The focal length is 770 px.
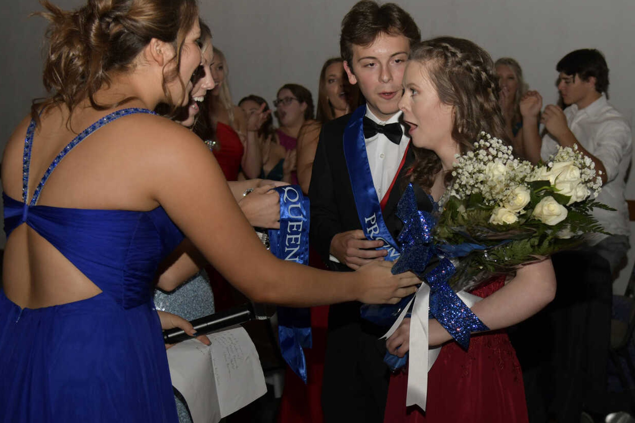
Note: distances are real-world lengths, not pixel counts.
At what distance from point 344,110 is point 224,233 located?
2972 mm

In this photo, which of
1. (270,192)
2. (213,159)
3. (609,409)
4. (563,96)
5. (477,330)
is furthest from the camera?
(563,96)

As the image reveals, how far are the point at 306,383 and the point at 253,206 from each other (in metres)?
1.31

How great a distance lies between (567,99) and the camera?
504 cm

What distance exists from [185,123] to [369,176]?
0.60 metres

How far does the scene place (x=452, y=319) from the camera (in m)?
1.77

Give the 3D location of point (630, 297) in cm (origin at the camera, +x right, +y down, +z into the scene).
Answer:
(185, 51, 460)

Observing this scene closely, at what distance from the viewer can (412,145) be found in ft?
7.84

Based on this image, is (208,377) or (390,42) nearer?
(208,377)

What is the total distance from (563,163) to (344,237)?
0.81 meters

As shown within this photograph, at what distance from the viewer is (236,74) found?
695 centimetres

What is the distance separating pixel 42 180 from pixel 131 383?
1.43 ft

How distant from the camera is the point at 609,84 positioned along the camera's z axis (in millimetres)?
5529

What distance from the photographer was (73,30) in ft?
5.07

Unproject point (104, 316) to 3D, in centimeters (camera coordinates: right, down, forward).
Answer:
(-42, 21, 150)

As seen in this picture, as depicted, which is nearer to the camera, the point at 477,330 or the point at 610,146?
the point at 477,330

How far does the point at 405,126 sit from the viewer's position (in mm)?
2446

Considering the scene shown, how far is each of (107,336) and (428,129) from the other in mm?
983

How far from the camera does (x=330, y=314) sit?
8.32 feet

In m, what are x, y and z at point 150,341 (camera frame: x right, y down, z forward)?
(-0.35, 0.27, 1.59)

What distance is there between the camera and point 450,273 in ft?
5.89

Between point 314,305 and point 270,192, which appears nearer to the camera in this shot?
point 314,305

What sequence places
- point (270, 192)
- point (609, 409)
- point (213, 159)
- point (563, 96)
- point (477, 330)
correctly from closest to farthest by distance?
point (213, 159) < point (477, 330) < point (270, 192) < point (609, 409) < point (563, 96)
